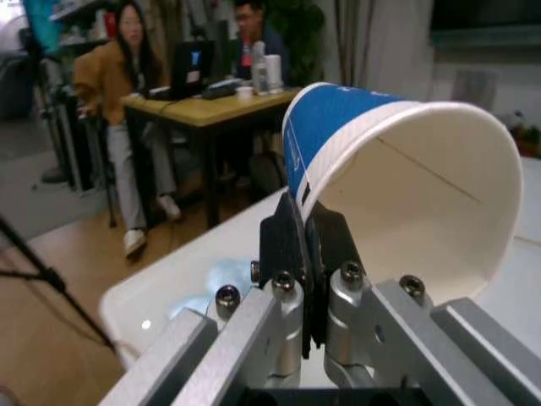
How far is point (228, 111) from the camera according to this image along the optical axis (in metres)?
1.29

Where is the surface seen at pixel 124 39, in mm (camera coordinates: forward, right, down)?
(1850, -984, -839)

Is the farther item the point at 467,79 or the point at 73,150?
the point at 73,150

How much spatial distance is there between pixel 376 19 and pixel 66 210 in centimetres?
290.8

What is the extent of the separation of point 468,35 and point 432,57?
11.24 inches

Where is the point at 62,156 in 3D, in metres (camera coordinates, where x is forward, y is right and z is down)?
(2.624, -1.999, -0.338)

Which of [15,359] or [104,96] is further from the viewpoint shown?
[104,96]

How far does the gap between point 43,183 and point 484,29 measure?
3.88 m

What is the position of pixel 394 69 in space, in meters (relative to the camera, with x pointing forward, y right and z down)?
(2.265, 1.044, -0.834)

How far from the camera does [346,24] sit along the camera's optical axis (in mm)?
2149

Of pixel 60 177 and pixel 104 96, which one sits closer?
pixel 104 96

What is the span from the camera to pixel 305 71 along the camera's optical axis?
2.63 metres

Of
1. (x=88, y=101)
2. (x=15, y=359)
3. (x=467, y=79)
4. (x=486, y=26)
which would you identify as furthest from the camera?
(x=88, y=101)

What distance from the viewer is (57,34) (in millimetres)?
2861

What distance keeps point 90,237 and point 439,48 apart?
278.2 centimetres

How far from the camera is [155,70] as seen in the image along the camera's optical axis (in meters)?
2.06

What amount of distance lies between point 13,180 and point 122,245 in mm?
1901

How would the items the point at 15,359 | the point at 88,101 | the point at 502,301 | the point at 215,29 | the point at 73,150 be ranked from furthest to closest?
the point at 215,29 → the point at 73,150 → the point at 88,101 → the point at 15,359 → the point at 502,301

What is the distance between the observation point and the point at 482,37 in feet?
5.67

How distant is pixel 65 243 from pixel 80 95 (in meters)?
0.81

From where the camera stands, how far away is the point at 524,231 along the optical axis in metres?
0.39

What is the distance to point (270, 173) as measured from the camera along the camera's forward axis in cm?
204.3

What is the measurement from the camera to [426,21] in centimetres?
202.6
